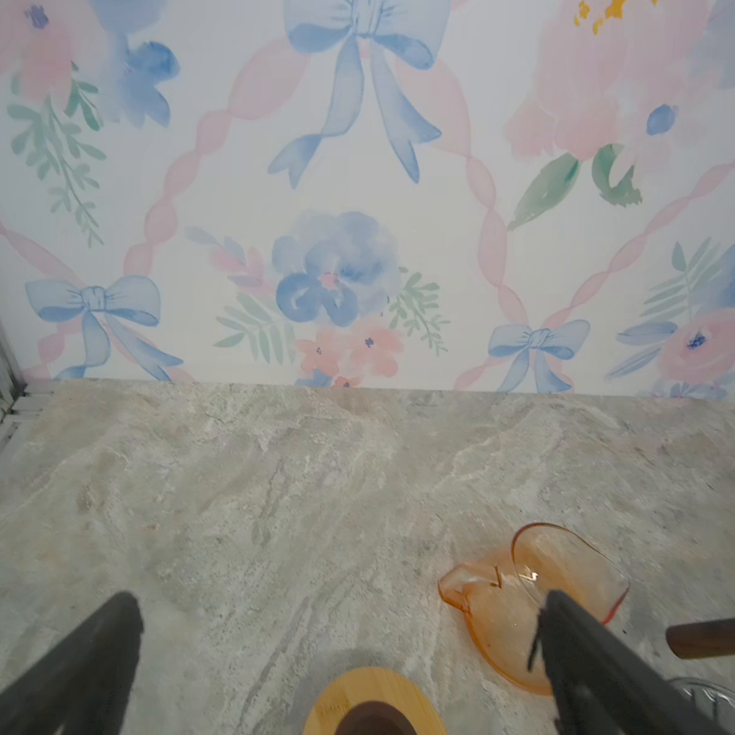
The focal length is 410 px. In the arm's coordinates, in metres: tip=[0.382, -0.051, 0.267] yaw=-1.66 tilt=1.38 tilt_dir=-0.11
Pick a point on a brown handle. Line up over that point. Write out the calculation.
Brown handle: pixel (727, 636)
Where the gripper would land: below the picture
Offset right in the picture ≈ 0.310 m
Offset up in the picture ≈ 0.083 m
Picture right, in the arm's axes = (cos(yaw), sin(yaw)) = (cos(-1.66), sin(-1.66)) = (-0.089, -0.996)
Picture up, in the arm's axes = (-sin(yaw), cos(yaw)) = (0.996, -0.089)
Move = offset right * picture right + offset up * picture up = 0.310 * (-0.089, -0.996) + 0.083 * (0.996, -0.089) = (0.055, -0.316) m
Target = tip + move = (0.382, -0.051) + (0.055, -0.316) = (0.437, -0.367) m
Length of the move = sqrt(0.055^2 + (-0.316)^2) = 0.321 m
Lined up before the move (within 0.02 m)? 0.321 >= 0.02, so no
